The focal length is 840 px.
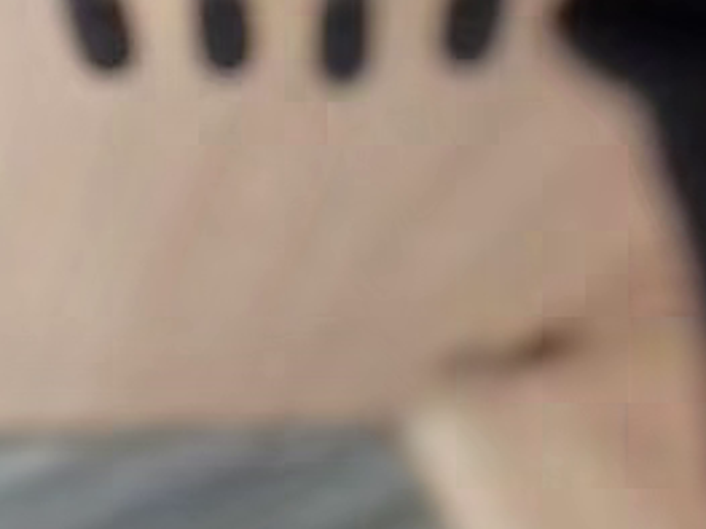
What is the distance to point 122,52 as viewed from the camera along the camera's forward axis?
152 mm

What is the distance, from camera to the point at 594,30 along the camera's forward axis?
7.6 cm

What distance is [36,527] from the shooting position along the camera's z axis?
0.491 m

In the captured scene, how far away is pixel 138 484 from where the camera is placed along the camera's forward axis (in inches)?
20.70
